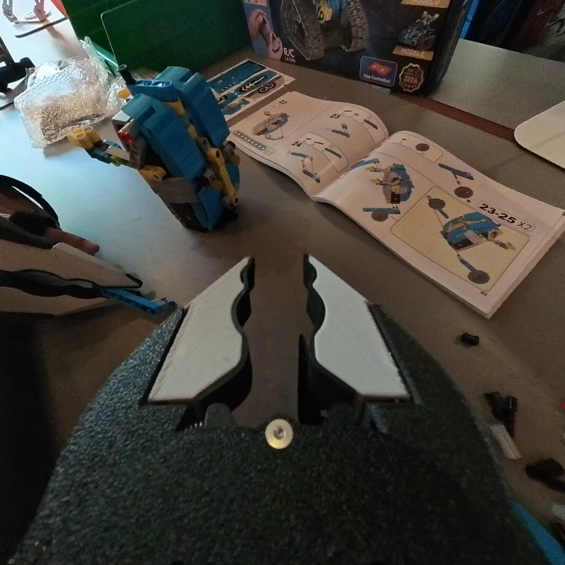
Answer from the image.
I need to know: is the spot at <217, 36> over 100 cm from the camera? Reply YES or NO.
NO

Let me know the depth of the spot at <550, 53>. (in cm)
148.7 cm, roughly.

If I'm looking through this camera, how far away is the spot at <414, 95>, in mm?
Roughly 313 mm from the viewpoint.

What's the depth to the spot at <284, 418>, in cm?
Around 16.3 cm.

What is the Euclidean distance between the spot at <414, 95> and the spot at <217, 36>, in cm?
Around 35.0 cm.

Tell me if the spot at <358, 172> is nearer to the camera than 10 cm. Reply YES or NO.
NO

